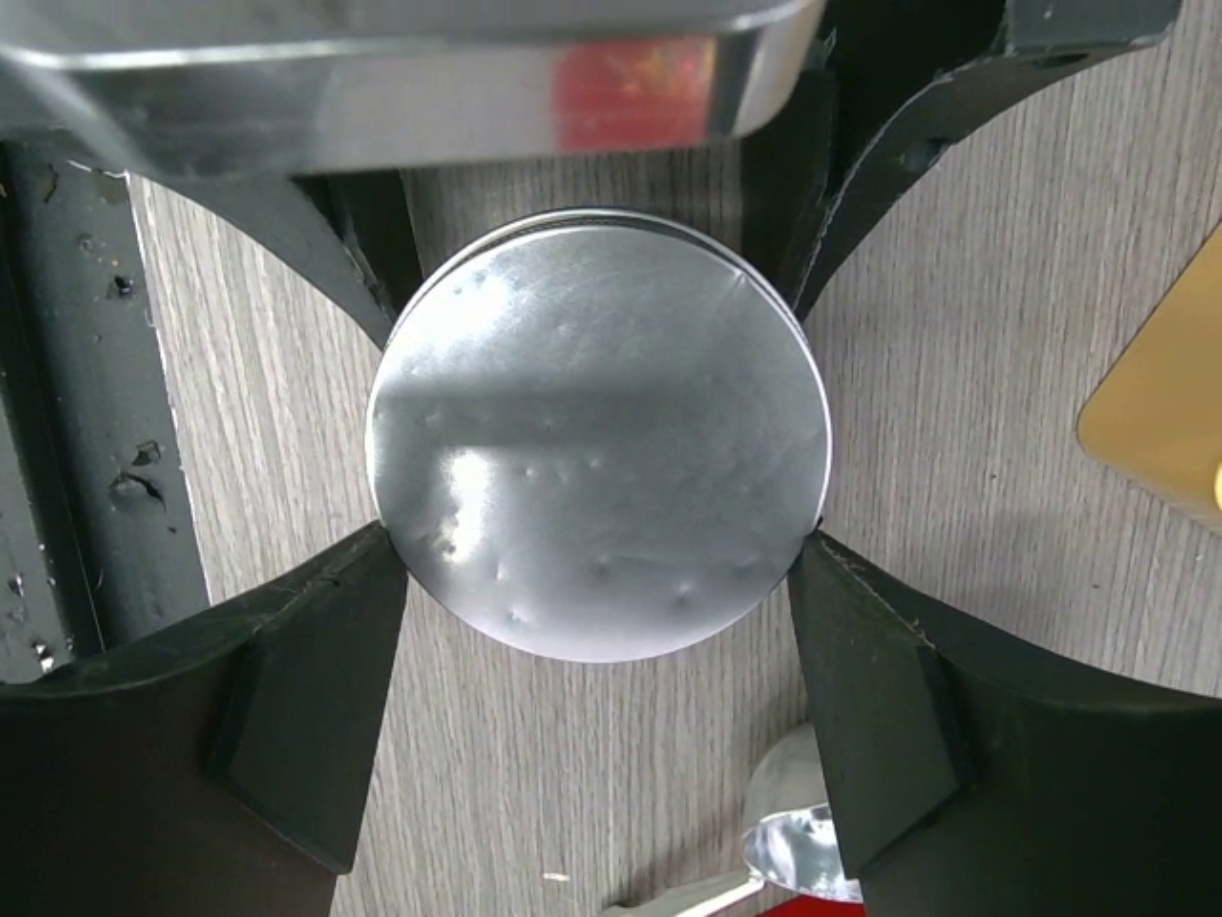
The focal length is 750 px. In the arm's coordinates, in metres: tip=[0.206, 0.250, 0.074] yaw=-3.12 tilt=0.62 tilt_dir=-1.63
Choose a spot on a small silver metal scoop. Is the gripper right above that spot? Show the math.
Small silver metal scoop: at (791, 851)
Going straight down, the gripper lands at: (599, 548)
Offset right in the picture ≈ 0.058 m
Offset up in the picture ≈ -0.109 m
Picture right, in the arm's axes = (cos(yaw), sin(yaw)) = (cos(-3.12), sin(-3.12)) = (-1.000, -0.022)
Picture up, in the arm's axes = (-sin(yaw), cos(yaw)) = (0.022, -1.000)
Move = offset right * picture right + offset up * picture up = 0.058 * (-1.000, -0.022) + (-0.109) * (0.022, -1.000) = (-0.060, 0.108) m
Target = tip + move = (0.206, 0.250) + (-0.060, 0.108) = (0.146, 0.358) m
Distance to move = sqrt((-0.060)^2 + 0.108^2) = 0.124 m
Lined up (within 0.02 m)? 0.124 >= 0.02, so no
